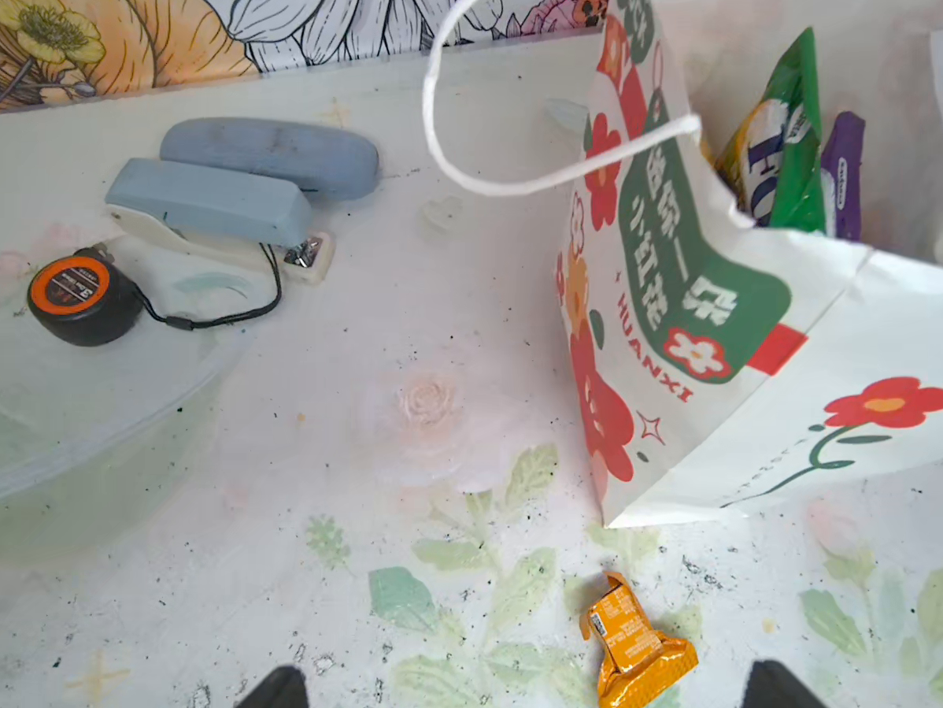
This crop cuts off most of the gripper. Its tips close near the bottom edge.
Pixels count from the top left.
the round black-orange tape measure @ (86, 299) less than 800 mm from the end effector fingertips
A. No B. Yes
B
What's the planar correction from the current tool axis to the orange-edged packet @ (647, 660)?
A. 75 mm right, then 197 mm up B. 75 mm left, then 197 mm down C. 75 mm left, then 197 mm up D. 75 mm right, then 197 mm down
D
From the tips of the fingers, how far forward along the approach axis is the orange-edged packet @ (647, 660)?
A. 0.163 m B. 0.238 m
A
